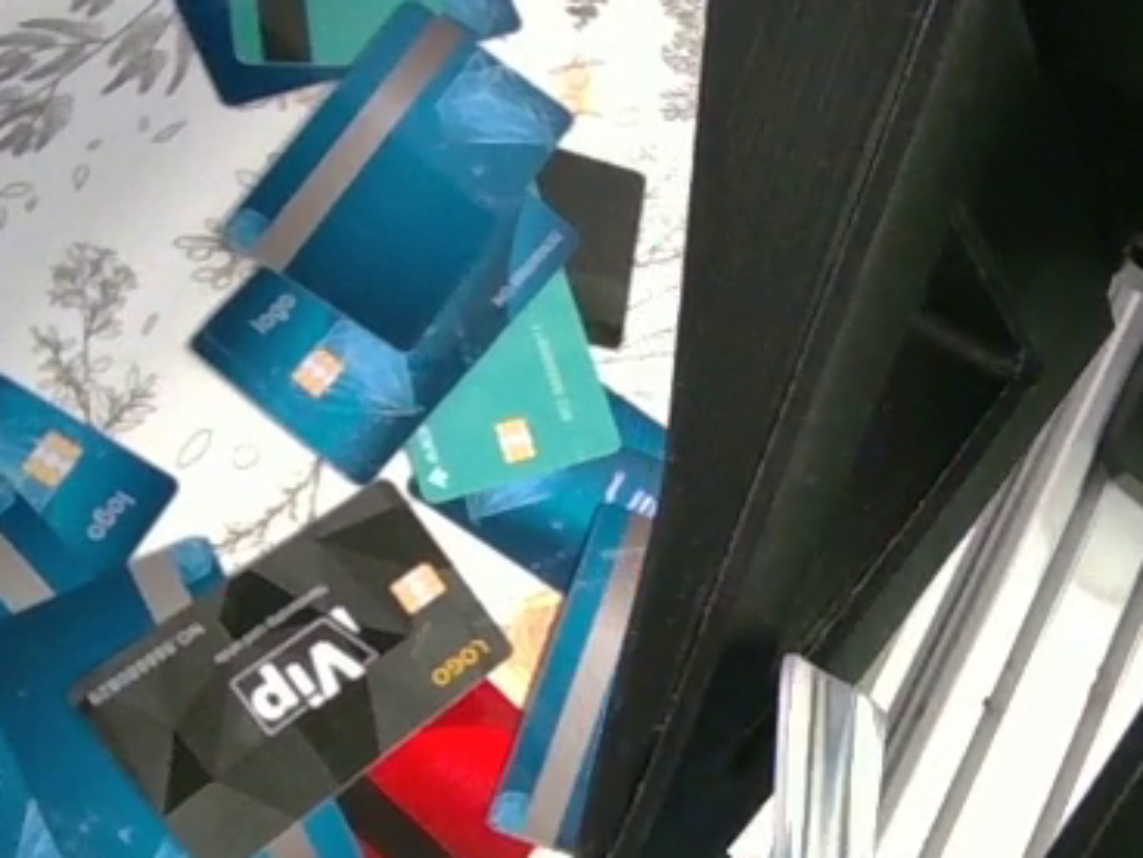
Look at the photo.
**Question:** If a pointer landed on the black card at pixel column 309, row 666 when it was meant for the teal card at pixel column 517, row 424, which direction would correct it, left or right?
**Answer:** right

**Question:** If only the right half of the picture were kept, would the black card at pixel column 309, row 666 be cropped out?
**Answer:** yes

